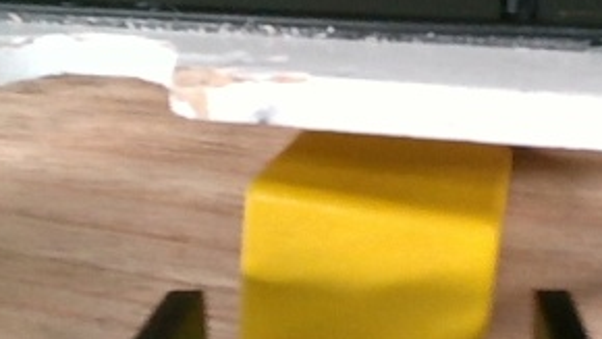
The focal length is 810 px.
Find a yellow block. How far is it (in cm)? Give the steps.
Pixel: (366, 279)
Edges: (242, 264), (493, 299)
Size in pixels = √((493 − 242)² + (299 − 264)²) = 253 px
True size ≈ 4.7 cm
Distance = focal length × true size ÷ size in pixels = 810 × 4.7 ÷ 253 = 15.0 cm
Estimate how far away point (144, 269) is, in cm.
21.0
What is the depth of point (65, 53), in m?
0.142
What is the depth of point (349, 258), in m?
0.147
